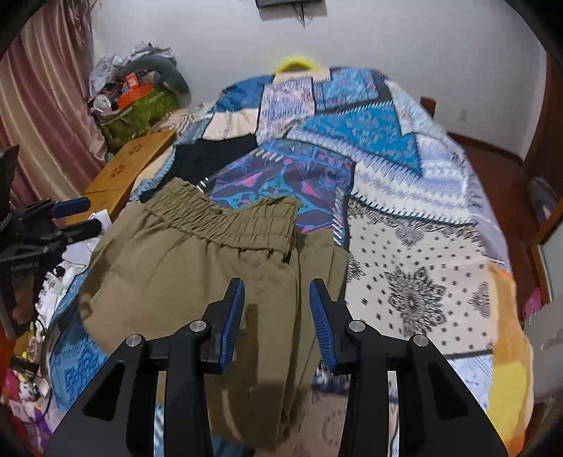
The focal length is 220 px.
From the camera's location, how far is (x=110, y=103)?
1.13m

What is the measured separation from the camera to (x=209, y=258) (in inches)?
6.39

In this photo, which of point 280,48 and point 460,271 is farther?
point 280,48

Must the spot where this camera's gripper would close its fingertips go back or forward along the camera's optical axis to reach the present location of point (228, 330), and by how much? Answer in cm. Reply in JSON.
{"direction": "back", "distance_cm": 5.6}

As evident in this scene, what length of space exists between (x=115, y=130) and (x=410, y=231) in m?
1.92

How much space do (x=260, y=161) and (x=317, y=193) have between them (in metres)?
0.10

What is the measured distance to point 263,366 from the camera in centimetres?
10.8

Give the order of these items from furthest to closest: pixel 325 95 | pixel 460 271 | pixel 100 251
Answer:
1. pixel 325 95
2. pixel 460 271
3. pixel 100 251

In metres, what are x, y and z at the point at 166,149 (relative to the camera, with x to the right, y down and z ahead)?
(-0.416, -0.322, 0.717)

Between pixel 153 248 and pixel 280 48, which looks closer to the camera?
pixel 153 248

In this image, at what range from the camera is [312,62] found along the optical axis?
42.55 inches

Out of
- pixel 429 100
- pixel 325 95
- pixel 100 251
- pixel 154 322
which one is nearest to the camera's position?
pixel 154 322

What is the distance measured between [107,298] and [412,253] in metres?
0.35

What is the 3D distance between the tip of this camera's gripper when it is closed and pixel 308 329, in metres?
0.04

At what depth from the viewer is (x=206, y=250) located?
0.17m

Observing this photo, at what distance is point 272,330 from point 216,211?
0.406ft

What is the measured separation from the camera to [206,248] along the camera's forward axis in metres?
0.17

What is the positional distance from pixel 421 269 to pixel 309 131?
0.28m

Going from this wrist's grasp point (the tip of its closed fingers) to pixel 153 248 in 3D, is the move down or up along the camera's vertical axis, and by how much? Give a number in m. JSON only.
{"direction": "up", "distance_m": 0.023}

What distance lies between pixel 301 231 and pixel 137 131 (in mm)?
1639

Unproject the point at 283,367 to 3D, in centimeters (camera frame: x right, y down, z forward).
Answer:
(0.5, 7.8, 10.9)

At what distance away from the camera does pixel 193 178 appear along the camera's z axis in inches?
18.33

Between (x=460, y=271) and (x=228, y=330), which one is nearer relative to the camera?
(x=228, y=330)

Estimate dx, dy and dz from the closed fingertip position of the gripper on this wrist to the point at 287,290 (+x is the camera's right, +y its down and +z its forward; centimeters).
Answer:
(0.7, 0.2, 1.4)

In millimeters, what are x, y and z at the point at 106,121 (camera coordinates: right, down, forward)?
(-1335, -887, 1155)

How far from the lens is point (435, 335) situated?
0.590 ft

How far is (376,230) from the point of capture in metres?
0.28
